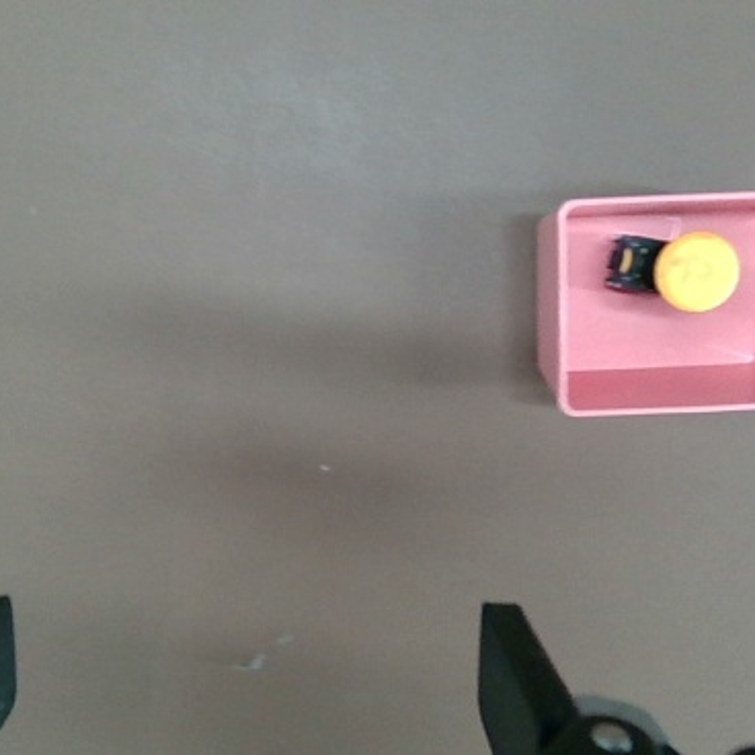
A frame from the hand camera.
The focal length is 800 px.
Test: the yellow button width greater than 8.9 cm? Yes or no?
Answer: no
